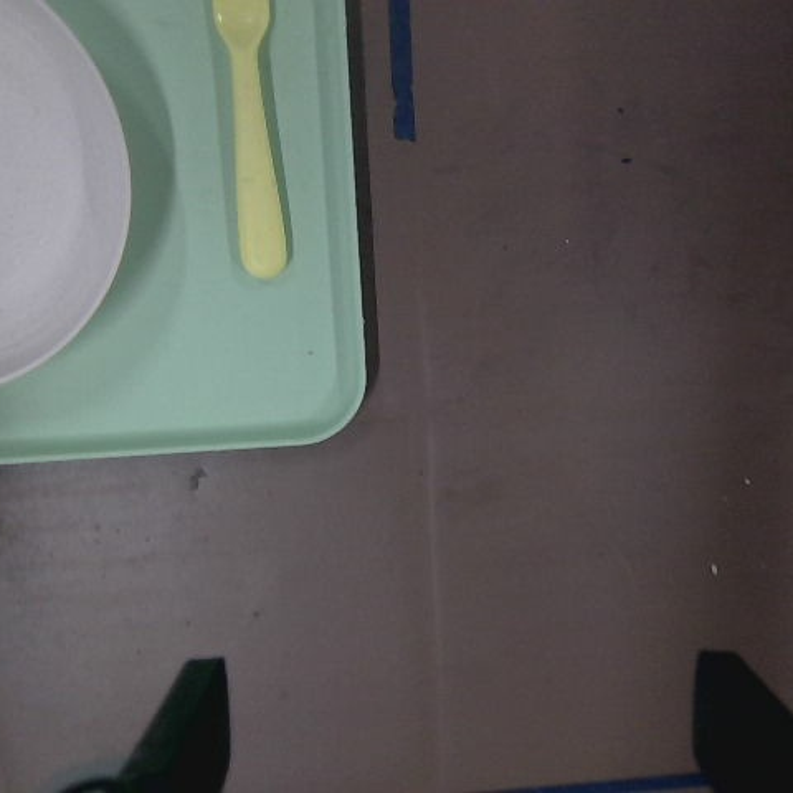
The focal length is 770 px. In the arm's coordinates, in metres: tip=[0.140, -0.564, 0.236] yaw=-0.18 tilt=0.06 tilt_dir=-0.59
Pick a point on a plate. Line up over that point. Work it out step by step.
Plate: at (27, 141)
Going straight down, the gripper lands at: (396, 445)
Offset right in the picture: about -0.169 m
Offset up in the picture: about 0.152 m
Picture right, in the arm's axes = (cos(yaw), sin(yaw)) = (cos(-0.18), sin(-0.18)) = (0.984, -0.179)
Picture up, in the arm's axes = (-sin(yaw), cos(yaw)) = (0.179, 0.984)
Move = offset right * picture right + offset up * picture up = -0.169 * (0.984, -0.179) + 0.152 * (0.179, 0.984) = (-0.139, 0.180) m
Goal = tip + move = (0.140, -0.564) + (-0.139, 0.180) = (0.001, -0.384) m
Length of the move = sqrt((-0.139)^2 + 0.180^2) = 0.227 m
Lined up before moving (within 0.02 m)? 0.227 >= 0.02, so no
